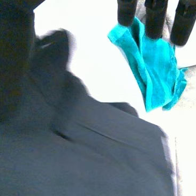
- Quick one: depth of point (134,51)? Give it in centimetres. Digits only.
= 40.5
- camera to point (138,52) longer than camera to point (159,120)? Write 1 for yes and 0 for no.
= 0
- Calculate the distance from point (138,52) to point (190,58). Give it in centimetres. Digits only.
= 52.8
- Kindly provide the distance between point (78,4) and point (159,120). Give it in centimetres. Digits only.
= 38.1
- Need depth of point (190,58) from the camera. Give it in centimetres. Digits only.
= 84.0
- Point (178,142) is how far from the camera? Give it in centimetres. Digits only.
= 70.7
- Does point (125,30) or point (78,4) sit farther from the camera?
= point (125,30)
